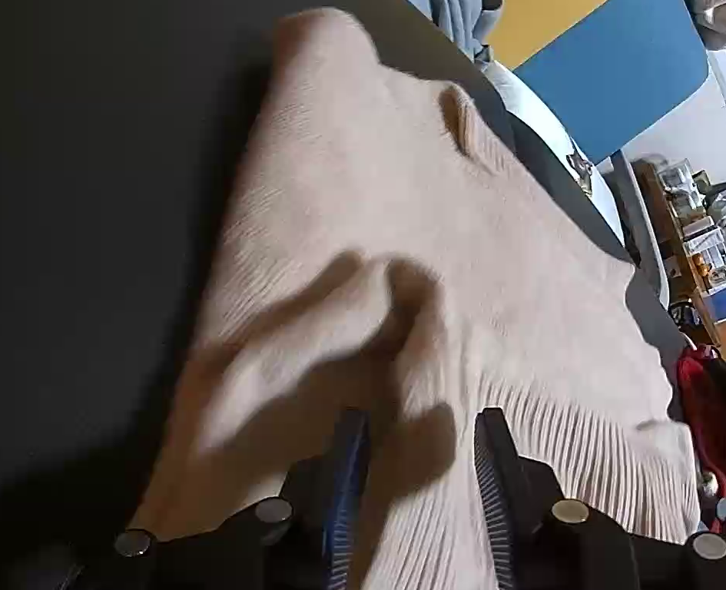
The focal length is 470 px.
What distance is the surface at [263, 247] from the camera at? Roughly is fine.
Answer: 15 cm.
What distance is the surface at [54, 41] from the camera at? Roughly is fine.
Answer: 14 cm.
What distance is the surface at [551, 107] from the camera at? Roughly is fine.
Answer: 96 cm.
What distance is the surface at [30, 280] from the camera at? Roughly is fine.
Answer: 12 cm.
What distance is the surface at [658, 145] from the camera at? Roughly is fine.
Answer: 132 cm.
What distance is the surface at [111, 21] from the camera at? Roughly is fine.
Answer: 16 cm.
